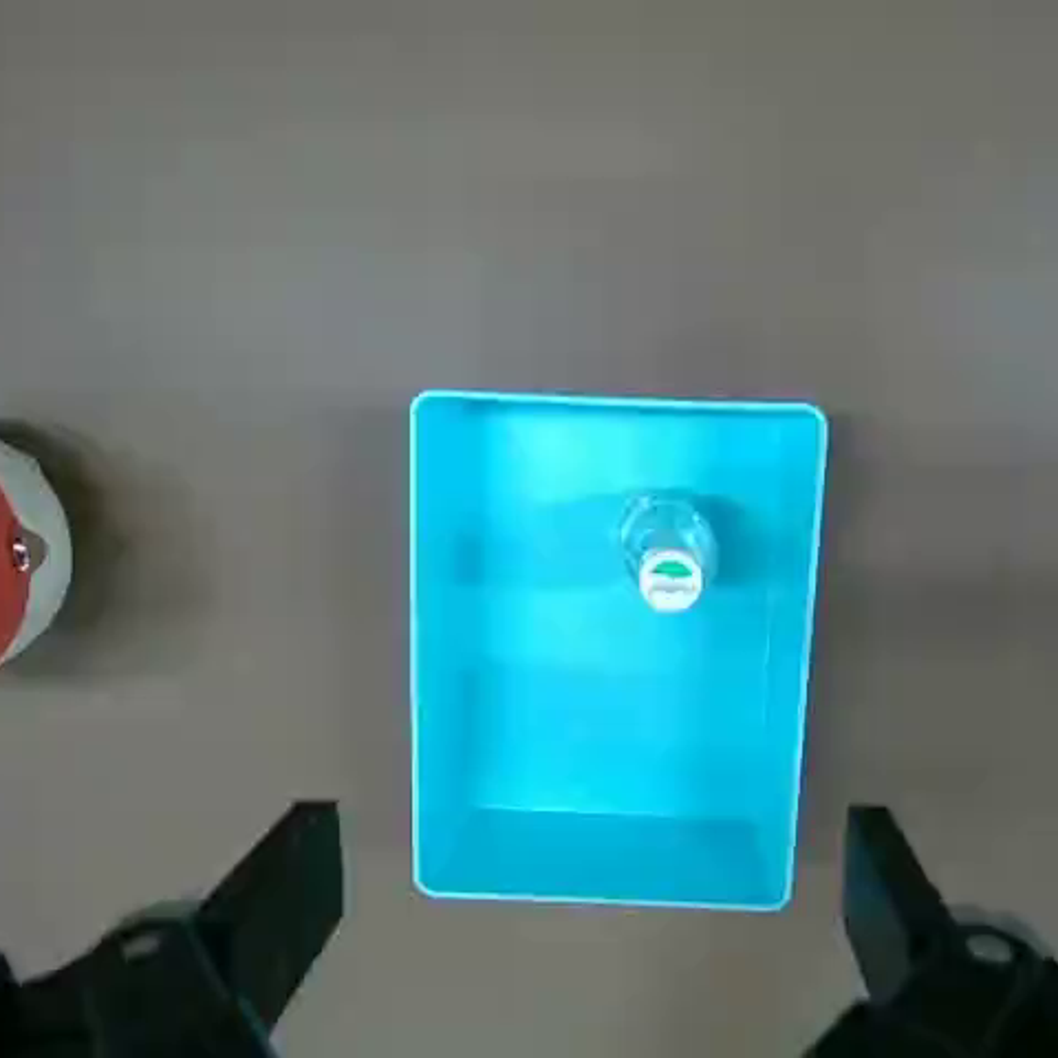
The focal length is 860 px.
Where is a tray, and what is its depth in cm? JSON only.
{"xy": [510, 726], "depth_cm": 63.2}
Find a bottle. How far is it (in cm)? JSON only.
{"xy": [666, 554], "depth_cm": 43.1}
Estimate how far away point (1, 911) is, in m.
0.66
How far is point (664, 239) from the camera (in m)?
0.57
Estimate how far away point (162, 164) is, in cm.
56.7
